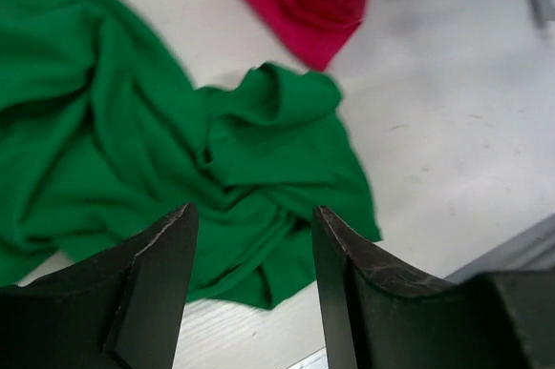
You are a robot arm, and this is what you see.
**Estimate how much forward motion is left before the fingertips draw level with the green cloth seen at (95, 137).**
Approx. 7.9 centimetres

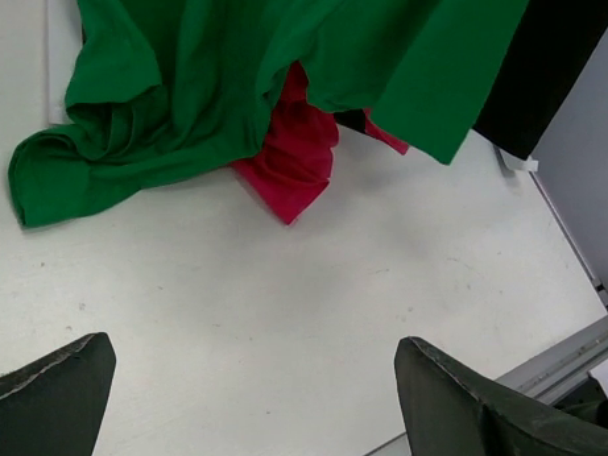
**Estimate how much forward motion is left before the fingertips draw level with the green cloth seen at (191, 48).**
Approx. 35.3 centimetres

